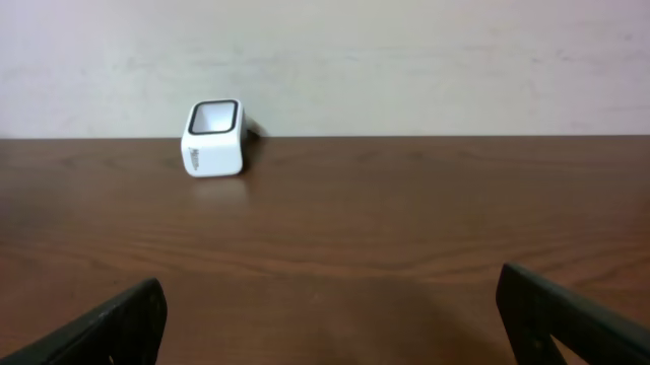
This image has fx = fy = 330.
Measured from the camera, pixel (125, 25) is 0.55 m away.
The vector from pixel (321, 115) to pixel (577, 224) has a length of 0.40 m.
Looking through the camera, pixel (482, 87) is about 0.54 m away.
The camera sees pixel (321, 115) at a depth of 0.59 m.
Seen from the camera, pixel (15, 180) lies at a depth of 0.53 m.
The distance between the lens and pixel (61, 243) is 0.38 m.
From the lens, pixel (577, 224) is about 0.37 m away.
